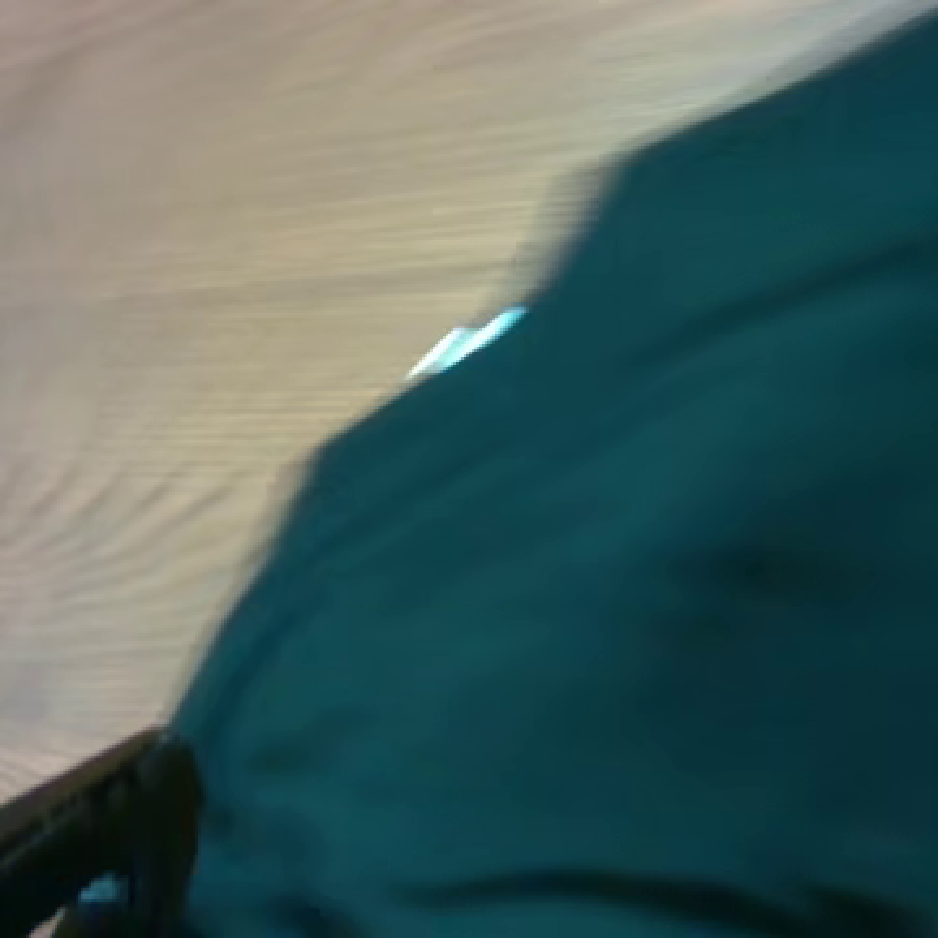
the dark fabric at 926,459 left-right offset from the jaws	11 cm to the right.
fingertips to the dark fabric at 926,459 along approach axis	19 cm.
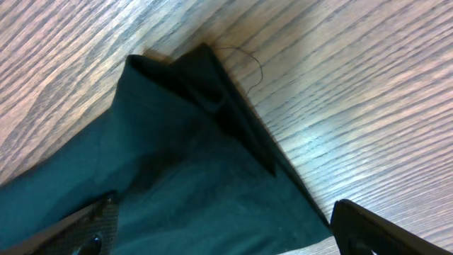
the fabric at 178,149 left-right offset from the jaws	3 cm to the left.
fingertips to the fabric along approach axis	7 cm.
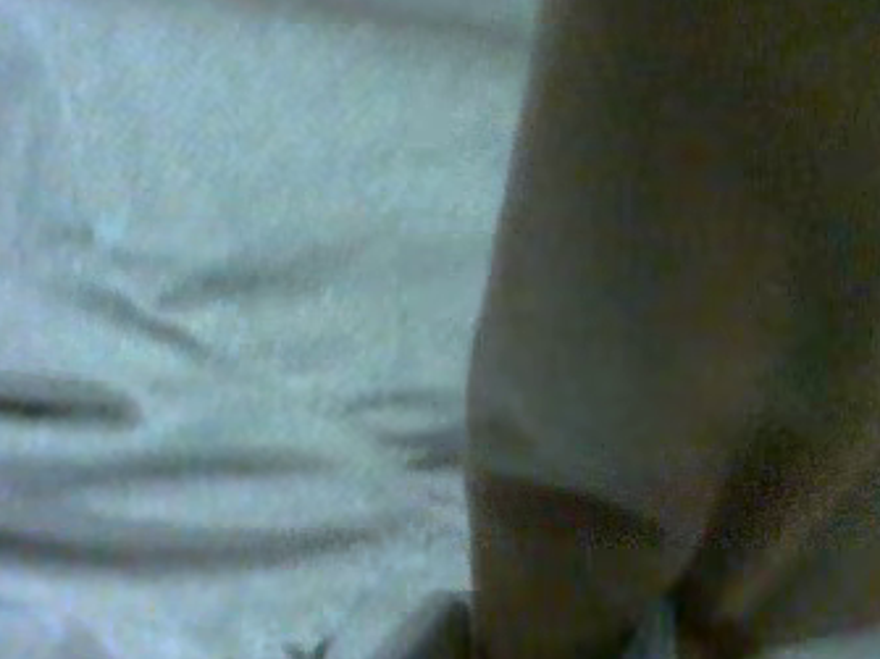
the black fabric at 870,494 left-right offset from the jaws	5 cm to the right.
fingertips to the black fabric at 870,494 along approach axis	5 cm.
